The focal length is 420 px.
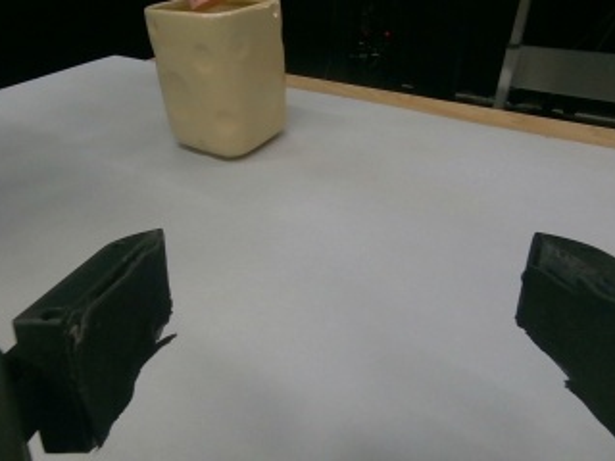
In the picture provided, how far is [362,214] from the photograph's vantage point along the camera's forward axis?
0.911 ft

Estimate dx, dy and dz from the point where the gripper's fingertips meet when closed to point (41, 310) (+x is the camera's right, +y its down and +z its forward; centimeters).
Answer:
(-4.7, 0.4, -5.1)

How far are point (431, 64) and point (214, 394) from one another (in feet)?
5.892

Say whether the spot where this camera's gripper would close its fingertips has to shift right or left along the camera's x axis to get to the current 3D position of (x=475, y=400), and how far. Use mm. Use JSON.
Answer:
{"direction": "right", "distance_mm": 62}

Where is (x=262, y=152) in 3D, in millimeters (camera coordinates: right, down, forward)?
(-38, -66, 351)

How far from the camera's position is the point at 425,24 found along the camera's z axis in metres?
1.665

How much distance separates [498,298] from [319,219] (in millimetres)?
115

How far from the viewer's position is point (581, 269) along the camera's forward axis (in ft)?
0.245

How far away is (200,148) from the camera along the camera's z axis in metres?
0.347

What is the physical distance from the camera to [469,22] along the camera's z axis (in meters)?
1.520

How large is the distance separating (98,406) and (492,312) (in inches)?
7.51

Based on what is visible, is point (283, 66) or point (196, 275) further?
point (283, 66)

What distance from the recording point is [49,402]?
2.49 inches

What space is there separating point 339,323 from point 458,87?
5.522 feet

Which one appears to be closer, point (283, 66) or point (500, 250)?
point (500, 250)

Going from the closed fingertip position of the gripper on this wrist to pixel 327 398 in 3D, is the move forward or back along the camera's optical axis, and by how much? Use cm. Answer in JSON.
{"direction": "forward", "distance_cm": 6.2}

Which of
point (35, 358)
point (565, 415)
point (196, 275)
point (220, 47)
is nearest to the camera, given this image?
point (35, 358)

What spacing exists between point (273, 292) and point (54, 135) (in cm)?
30.7

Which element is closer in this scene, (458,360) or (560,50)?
(458,360)

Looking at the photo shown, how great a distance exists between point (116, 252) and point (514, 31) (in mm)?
1693

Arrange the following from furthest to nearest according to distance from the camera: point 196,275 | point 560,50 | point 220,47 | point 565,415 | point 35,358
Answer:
point 560,50 → point 220,47 → point 196,275 → point 565,415 → point 35,358

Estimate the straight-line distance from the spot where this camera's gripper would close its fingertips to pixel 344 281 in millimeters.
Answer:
118

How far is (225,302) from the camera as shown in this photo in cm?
21.9

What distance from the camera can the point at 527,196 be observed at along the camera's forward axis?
0.289 metres

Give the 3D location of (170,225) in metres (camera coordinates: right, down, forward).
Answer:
(-0.090, -0.003, 0.273)

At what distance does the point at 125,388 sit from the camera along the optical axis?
0.076 metres

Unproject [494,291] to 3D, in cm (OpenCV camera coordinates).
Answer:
(9.9, 3.2, 22.0)
